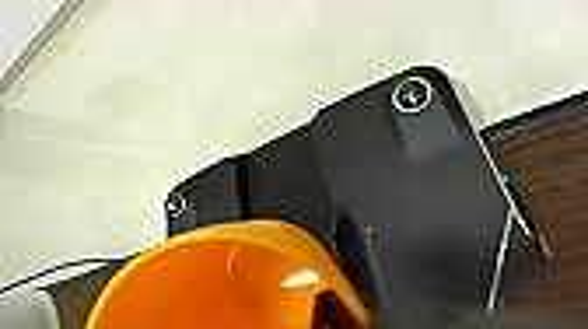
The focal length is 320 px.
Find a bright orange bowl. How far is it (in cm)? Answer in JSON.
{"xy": [229, 281], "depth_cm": 16.0}
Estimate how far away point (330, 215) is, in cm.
52.7
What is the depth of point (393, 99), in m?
0.48
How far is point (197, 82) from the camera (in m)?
1.01
